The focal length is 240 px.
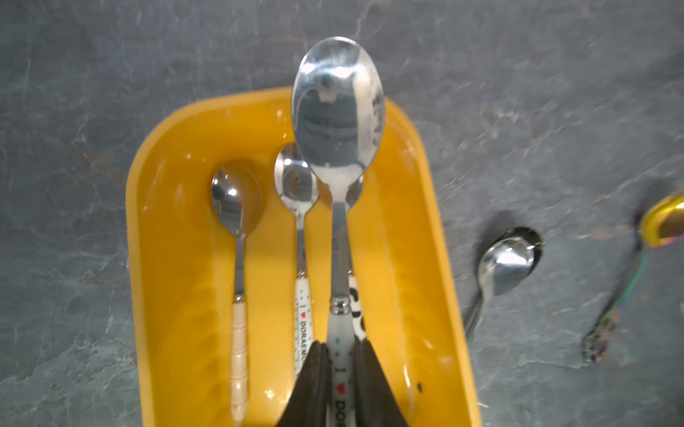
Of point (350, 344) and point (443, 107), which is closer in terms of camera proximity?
point (350, 344)

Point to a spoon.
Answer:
[340, 229]

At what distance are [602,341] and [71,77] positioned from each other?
494 mm

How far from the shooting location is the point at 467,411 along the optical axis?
5.05 inches

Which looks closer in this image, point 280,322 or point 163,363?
point 163,363

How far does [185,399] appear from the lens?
14.1cm

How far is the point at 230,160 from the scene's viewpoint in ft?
0.598

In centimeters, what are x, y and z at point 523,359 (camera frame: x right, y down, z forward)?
(15.3, 11.3, 19.9)

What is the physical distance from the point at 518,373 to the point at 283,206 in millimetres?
233

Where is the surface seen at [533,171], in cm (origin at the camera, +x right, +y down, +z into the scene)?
(17.7, -3.8, 21.8)

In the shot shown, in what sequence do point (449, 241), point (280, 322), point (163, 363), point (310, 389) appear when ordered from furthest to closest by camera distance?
1. point (449, 241)
2. point (280, 322)
3. point (163, 363)
4. point (310, 389)

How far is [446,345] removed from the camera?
0.138 m

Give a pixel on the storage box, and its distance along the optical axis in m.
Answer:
(148, 258), 0.132 m

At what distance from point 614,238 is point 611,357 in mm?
97

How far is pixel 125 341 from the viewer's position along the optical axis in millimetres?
180

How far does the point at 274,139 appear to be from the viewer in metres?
0.178

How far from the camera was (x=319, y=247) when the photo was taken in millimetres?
191

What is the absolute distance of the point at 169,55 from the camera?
20.5 cm

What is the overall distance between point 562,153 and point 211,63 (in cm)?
32.7
